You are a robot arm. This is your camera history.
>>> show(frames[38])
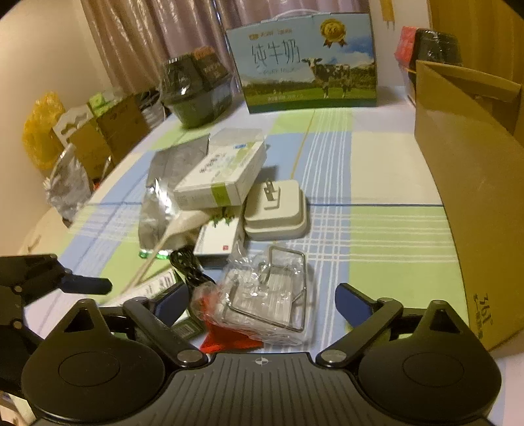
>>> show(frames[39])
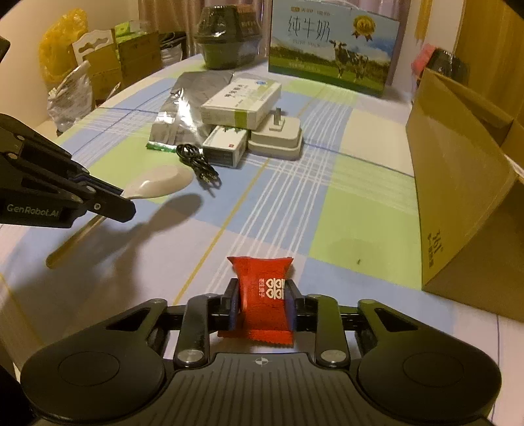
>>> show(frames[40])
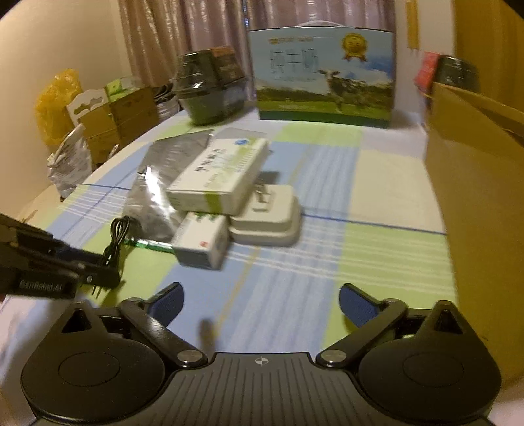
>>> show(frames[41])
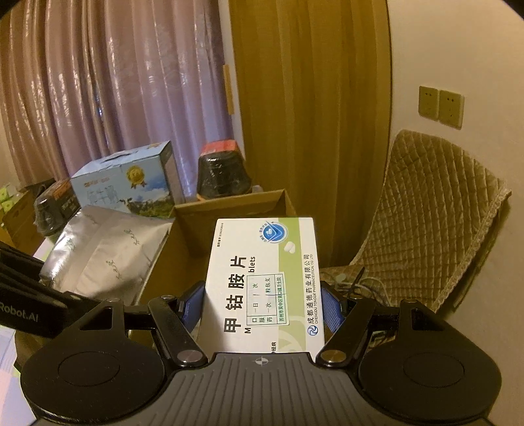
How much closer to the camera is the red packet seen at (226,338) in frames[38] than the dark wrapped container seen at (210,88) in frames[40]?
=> 10.6 inches
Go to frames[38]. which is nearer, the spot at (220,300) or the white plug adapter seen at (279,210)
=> the spot at (220,300)
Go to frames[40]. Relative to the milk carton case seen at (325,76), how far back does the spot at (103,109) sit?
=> 20.1 inches
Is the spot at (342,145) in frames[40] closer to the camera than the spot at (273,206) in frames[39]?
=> no
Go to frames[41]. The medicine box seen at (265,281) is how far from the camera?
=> 5.2 inches
